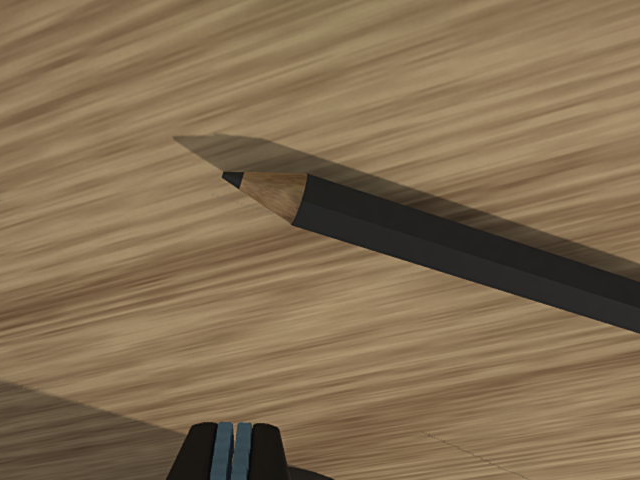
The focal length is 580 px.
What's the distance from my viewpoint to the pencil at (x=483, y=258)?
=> I'd say 10.0 cm.
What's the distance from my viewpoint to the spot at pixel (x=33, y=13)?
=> I'd say 8.7 cm.
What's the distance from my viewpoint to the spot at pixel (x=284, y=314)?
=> I'd say 12.3 cm.
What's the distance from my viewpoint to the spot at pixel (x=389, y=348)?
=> I'd say 12.8 cm.
